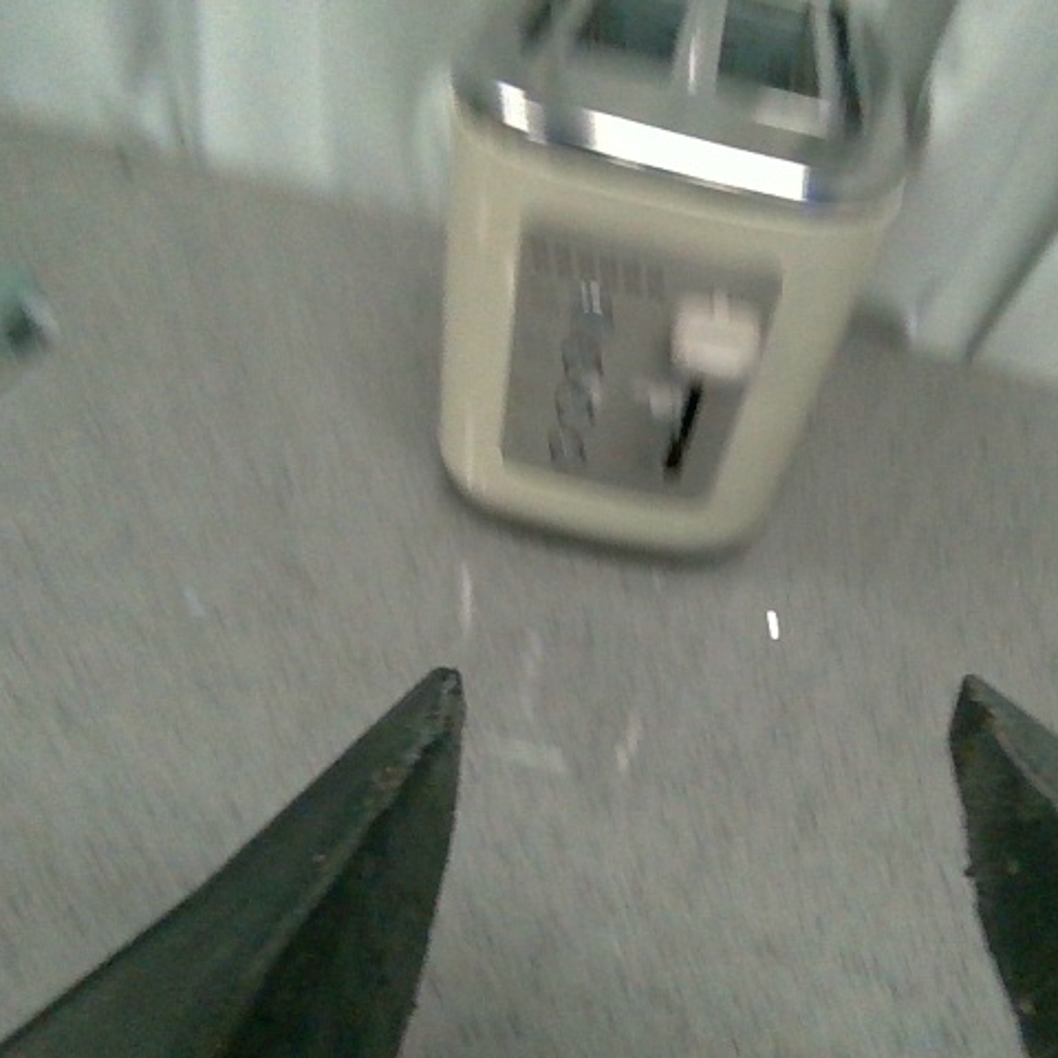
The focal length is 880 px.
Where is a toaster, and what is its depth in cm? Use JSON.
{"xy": [677, 170], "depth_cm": 25.8}
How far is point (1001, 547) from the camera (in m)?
0.457
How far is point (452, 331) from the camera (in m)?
0.330
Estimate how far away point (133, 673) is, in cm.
31.3
